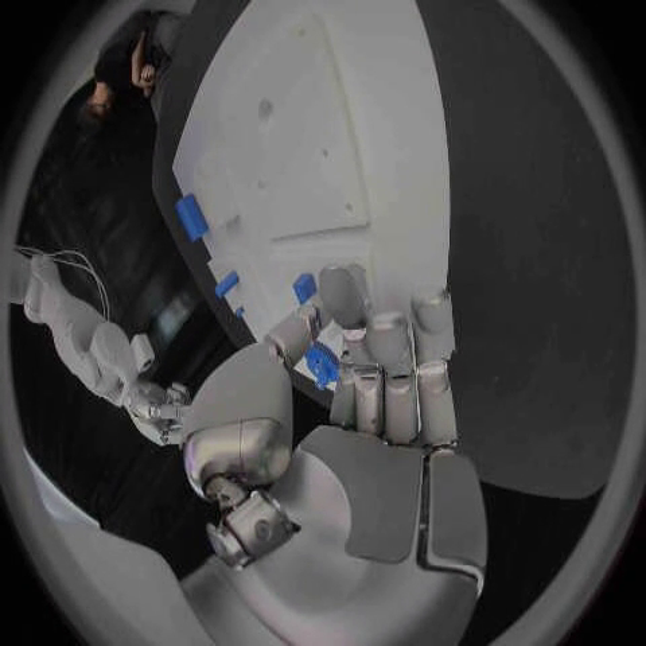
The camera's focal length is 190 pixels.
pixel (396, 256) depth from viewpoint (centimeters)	11.0
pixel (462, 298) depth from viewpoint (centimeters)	10.4
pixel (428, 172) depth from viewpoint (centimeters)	7.2
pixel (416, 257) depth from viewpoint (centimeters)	10.2
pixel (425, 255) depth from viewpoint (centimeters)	9.8
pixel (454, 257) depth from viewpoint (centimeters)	9.4
